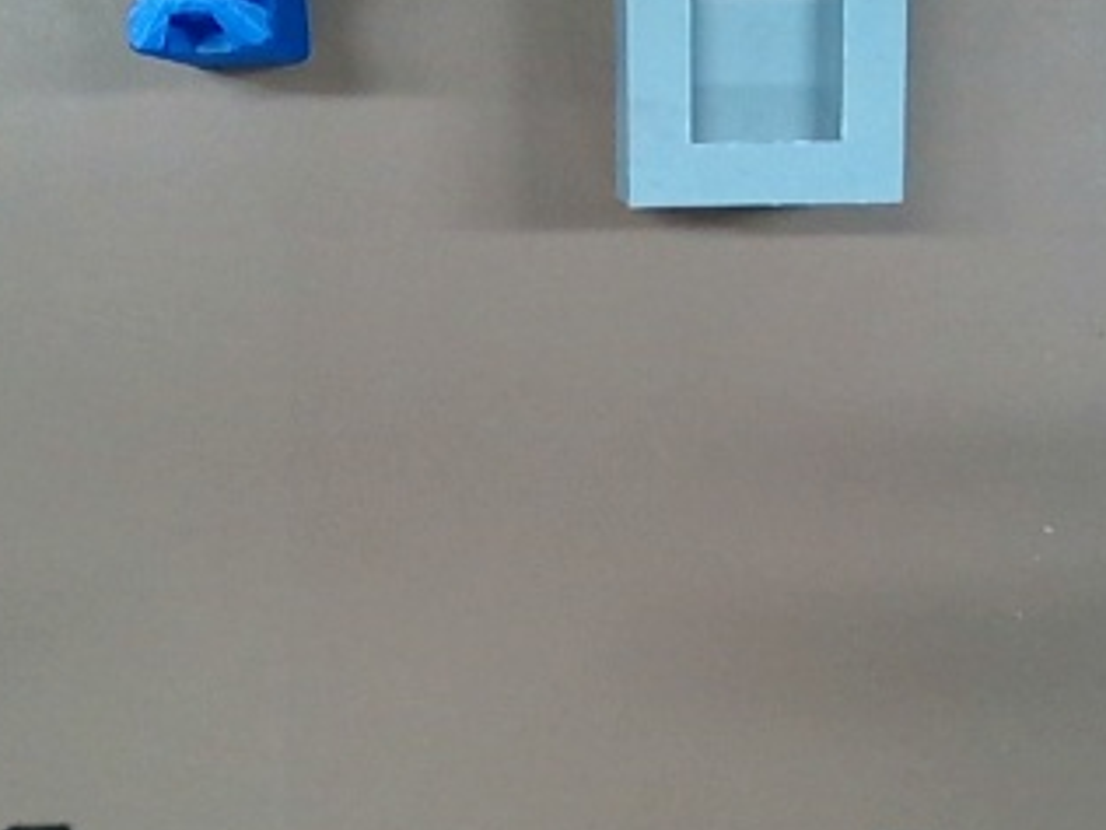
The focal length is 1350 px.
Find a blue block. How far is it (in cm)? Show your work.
Location: (761, 26)
Edges: (617, 63), (904, 63)
Span in pixels = 904 - 617 = 287 px
True span ≈ 9.3 cm
Depth = focal length · true span / span in pixels = 1350 · 9.3 / 287 = 43.7 cm
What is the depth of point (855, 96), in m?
0.44
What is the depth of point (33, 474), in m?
0.52
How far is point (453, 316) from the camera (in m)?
0.52
